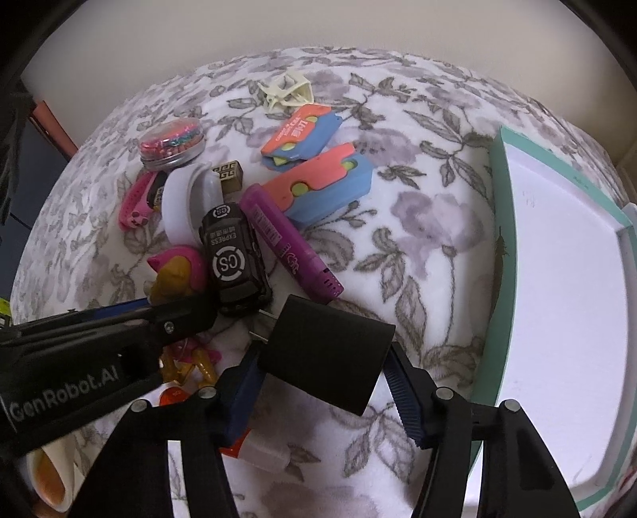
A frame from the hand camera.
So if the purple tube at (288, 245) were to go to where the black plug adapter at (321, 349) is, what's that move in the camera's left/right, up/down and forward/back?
0.017 m right, 0.045 m down and 0.031 m back
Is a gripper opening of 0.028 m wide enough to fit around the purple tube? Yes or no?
Yes
